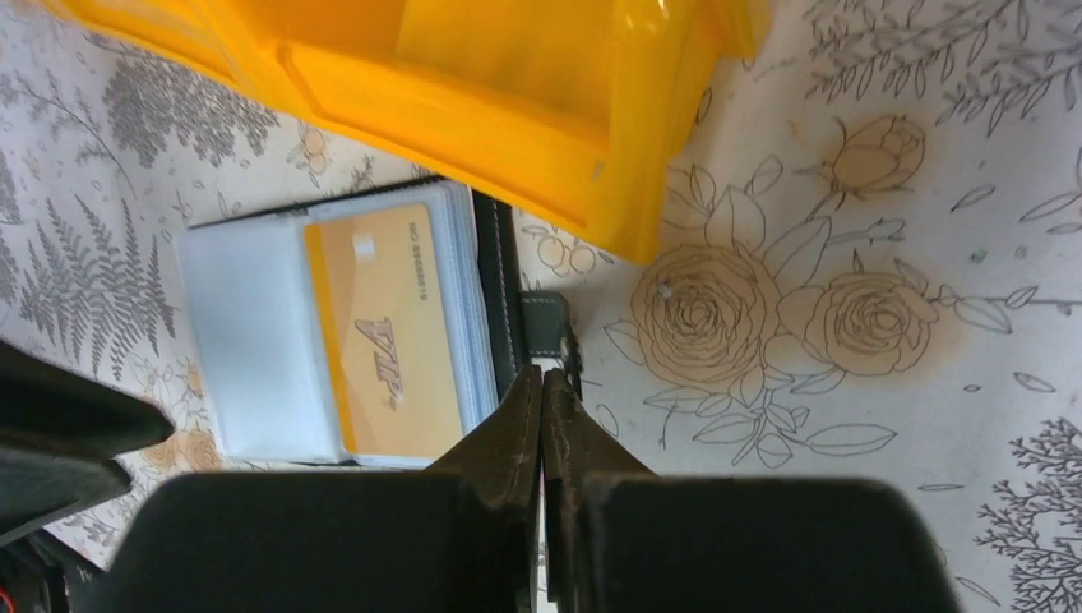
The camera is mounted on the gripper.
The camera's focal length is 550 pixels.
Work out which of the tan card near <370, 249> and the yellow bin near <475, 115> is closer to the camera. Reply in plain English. Closer: the yellow bin
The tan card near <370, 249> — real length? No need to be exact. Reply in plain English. I'd put the tan card near <370, 249> at 3 inches.
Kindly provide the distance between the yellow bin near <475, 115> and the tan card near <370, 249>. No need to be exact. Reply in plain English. The distance is about 3 inches.
